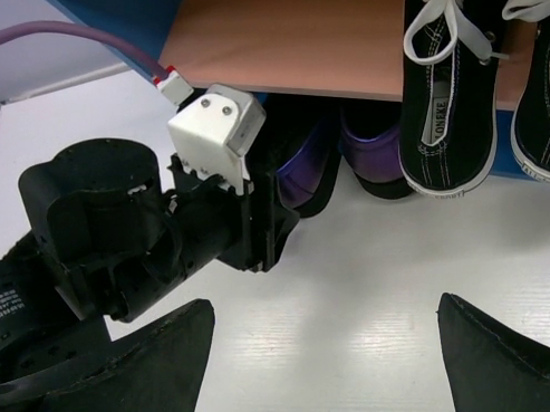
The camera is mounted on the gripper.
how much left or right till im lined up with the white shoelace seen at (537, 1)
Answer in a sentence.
Relative to the jaws, the side-to-side position of the white shoelace seen at (537, 1) is 11.1 cm right.
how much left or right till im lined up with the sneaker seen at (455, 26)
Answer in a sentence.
Relative to the jaws, the side-to-side position of the sneaker seen at (455, 26) is 7.1 cm right.
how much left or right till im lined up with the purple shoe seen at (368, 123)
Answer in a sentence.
Relative to the jaws, the side-to-side position of the purple shoe seen at (368, 123) is 3.1 cm right.
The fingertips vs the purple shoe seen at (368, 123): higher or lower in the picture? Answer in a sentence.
The fingertips are lower in the picture.
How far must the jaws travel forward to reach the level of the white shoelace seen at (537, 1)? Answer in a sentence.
Measured along the approach axis, the fingertips are short of the white shoelace seen at (537, 1) by 17.0 cm.
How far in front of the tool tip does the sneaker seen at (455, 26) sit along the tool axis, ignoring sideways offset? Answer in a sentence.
The along-axis distance from the fingertips to the sneaker seen at (455, 26) works out to 17.4 cm.
